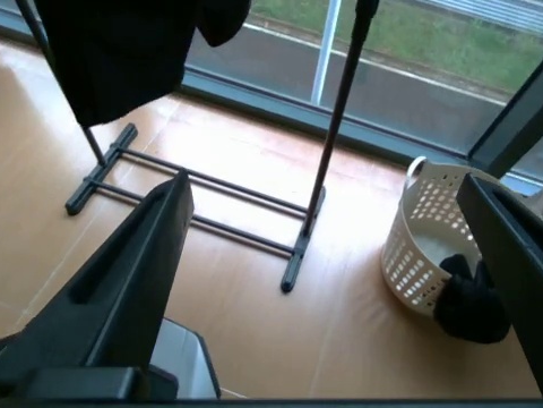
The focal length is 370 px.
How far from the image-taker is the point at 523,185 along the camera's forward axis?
1.271m

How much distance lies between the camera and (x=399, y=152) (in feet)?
4.407

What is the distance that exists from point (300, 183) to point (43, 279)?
81.0 centimetres

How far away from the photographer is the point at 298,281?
109.7 cm

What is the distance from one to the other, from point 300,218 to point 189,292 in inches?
16.27

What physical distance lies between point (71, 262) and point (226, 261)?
43.5cm

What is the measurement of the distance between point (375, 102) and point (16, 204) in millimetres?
1256

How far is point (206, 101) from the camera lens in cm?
142.3

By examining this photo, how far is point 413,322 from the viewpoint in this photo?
3.441 ft

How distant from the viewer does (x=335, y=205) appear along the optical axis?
1223mm

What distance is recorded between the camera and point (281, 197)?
1.226m

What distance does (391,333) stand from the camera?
1.034 meters

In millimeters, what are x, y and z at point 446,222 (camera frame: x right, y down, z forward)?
(518, 56, 1045)

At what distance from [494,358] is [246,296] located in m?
0.752

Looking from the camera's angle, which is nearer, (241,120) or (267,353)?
(267,353)

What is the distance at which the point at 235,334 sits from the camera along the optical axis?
40.19 inches

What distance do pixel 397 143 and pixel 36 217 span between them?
124.3 cm

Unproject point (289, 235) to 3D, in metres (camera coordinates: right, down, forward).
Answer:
(0.055, 0.100, 1.164)

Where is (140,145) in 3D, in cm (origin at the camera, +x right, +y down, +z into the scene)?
(-45.7, -20.3, 130.4)
